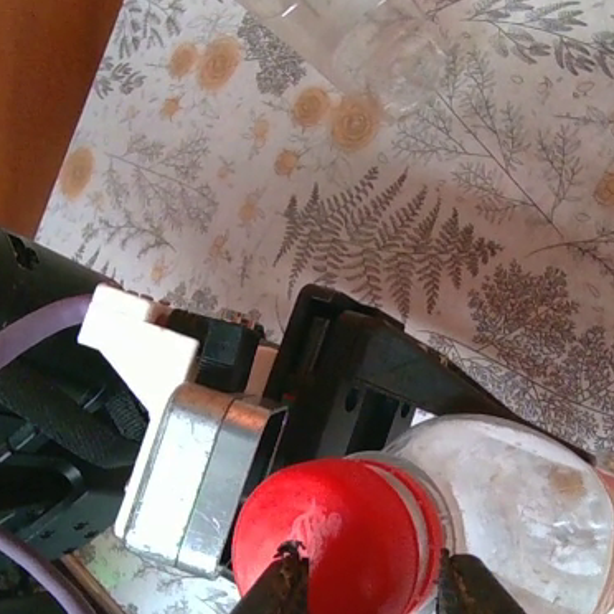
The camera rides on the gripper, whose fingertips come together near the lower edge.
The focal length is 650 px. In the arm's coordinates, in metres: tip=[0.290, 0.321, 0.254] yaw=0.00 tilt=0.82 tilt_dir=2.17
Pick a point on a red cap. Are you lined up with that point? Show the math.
Red cap: at (362, 519)
Going straight down, the gripper lands at: (402, 580)
Gap right in the image ≈ -0.007 m
Gap up in the image ≈ 0.010 m
Image right, in the arm's axes = (cos(yaw), sin(yaw)) = (cos(0.00), sin(0.00)) = (1.000, 0.000)
Image up, in the arm's axes = (-sin(yaw), cos(yaw)) = (0.000, 1.000)
Move = gap right × image right + gap up × image up = -0.007 × (1.000, 0.000) + 0.010 × (0.000, 1.000) = (-0.007, 0.010) m
New position = tip + move = (0.290, 0.321) + (-0.007, 0.010) = (0.283, 0.331) m
Distance to move = √((-0.007)² + 0.010²) = 0.012 m
Lined up (within 0.02 m)? 0.012 < 0.02, so yes
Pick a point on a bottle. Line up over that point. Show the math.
Bottle: at (350, 20)
Going straight down, the gripper lands at: (402, 580)
Gap right in the image ≈ -0.107 m
Gap up in the image ≈ 0.253 m
Image right, in the arm's axes = (cos(yaw), sin(yaw)) = (cos(0.00), sin(0.00)) = (1.000, 0.000)
Image up, in the arm's axes = (-sin(yaw), cos(yaw)) = (0.000, 1.000)
Move = gap right × image right + gap up × image up = -0.107 × (1.000, 0.000) + 0.253 × (0.000, 1.000) = (-0.107, 0.253) m
New position = tip + move = (0.290, 0.321) + (-0.107, 0.253) = (0.183, 0.574) m
Distance to move = √((-0.107)² + 0.253²) = 0.275 m
Lined up to begin with (within 0.02 m)? 0.275 ≥ 0.02, so no
